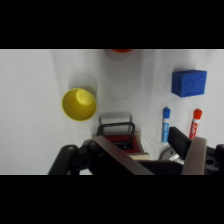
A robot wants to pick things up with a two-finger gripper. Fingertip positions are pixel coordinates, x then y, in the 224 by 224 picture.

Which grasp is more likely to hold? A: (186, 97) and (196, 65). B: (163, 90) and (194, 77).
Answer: A

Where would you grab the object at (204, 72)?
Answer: [[176, 69], [194, 96]]

